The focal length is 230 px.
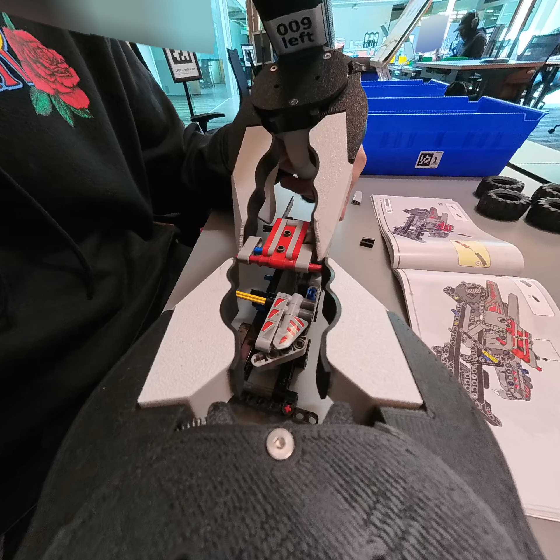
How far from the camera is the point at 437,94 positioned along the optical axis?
72.8cm

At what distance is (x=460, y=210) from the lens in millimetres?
358

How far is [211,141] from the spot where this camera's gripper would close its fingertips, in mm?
269

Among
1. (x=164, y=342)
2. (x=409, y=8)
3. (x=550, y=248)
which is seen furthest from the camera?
(x=409, y=8)

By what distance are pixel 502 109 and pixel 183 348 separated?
0.698 meters

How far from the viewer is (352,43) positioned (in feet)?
14.825

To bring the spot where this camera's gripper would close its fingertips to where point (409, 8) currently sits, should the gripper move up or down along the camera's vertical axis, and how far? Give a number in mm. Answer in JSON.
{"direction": "up", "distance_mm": 1199}

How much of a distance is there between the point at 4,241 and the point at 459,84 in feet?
12.951

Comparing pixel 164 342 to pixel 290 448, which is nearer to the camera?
pixel 290 448

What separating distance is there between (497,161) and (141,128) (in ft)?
1.932

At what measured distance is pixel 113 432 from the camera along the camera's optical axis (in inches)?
2.16

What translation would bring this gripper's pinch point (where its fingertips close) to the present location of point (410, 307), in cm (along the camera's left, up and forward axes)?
(-12.1, -4.0, 6.5)

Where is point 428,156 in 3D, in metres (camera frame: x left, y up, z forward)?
(-0.275, 0.229, 0.435)

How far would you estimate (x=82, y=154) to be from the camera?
0.714 feet

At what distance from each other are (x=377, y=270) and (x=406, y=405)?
0.224 meters

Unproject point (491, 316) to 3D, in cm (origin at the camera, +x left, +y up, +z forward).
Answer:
(-18.7, -3.2, 20.7)

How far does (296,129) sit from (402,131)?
0.335 meters

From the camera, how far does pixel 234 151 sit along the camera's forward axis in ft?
0.576

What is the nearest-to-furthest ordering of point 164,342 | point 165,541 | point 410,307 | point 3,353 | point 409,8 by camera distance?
point 165,541
point 164,342
point 3,353
point 410,307
point 409,8

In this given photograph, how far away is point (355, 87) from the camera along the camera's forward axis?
0.161 meters

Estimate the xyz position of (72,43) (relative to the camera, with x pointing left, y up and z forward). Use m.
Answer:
(0.194, 0.221, 0.220)

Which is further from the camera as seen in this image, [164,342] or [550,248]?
[550,248]

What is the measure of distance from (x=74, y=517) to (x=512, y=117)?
605 millimetres

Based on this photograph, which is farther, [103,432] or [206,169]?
[206,169]

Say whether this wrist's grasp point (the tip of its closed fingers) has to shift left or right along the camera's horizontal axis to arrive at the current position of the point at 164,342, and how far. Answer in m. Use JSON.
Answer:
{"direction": "left", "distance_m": 0.038}

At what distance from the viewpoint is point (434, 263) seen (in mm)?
256

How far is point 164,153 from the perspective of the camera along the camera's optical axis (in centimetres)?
34.0
